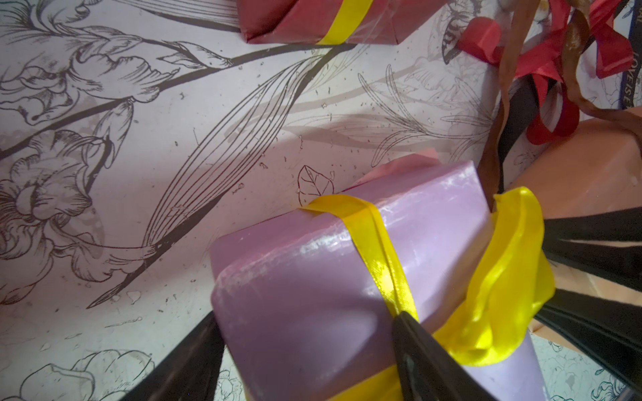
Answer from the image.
> Give me the fingertip distance to the lilac box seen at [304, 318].
approximately 1.6 centimetres
